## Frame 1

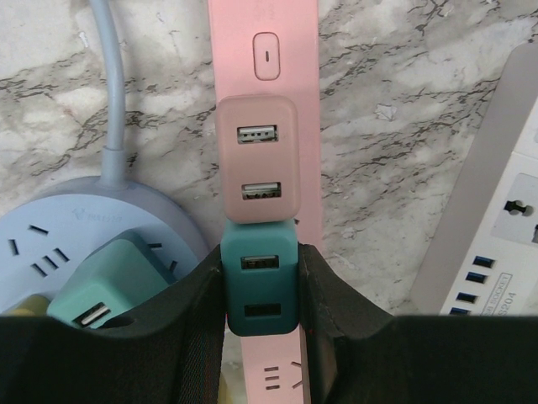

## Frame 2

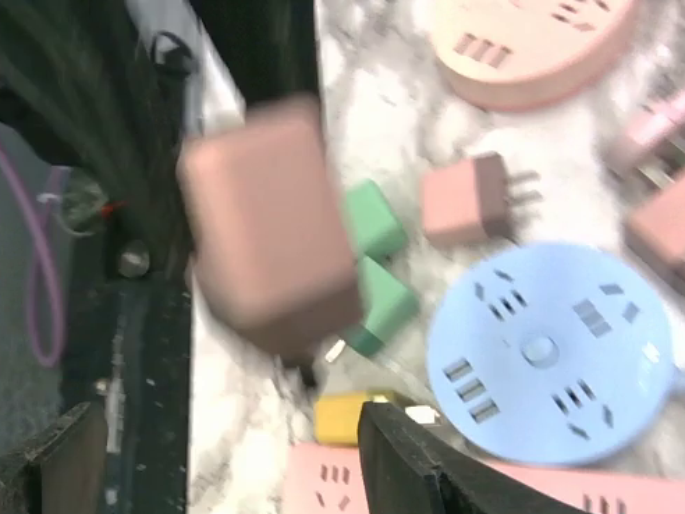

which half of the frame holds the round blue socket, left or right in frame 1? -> left
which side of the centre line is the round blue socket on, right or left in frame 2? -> right
